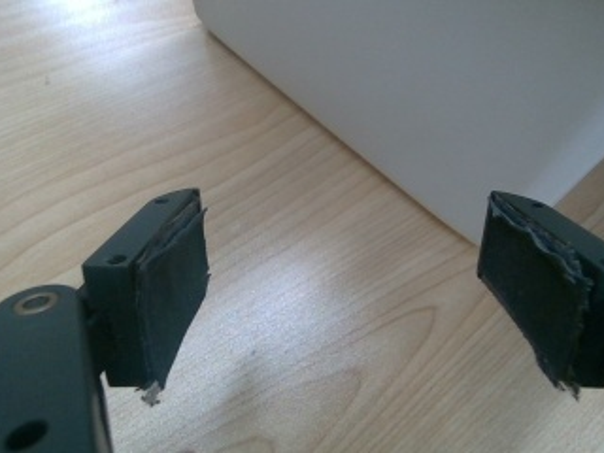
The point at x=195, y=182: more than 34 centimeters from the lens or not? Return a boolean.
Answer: false
